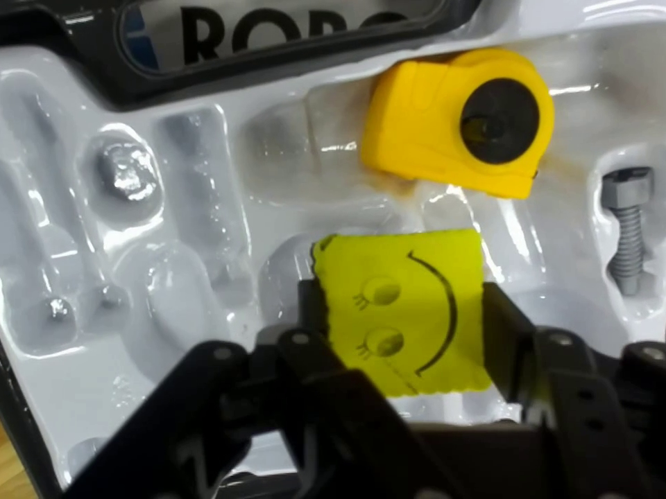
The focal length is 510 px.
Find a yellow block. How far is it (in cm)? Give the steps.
Position in the image: (402, 281)
Opposite edges: (395, 234), (407, 394)
Span in the image = sqrt((407 - 395)^2 + (394 - 234)^2) = 160 px
True span: about 4.9 cm
Distance = focal length * true span / span in the image = 510 * 4.9 / 160 = 15.6 cm
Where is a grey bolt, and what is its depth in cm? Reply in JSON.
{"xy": [627, 188], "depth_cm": 18.6}
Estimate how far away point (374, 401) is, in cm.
9.4
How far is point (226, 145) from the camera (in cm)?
17.8
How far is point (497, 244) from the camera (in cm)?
22.7
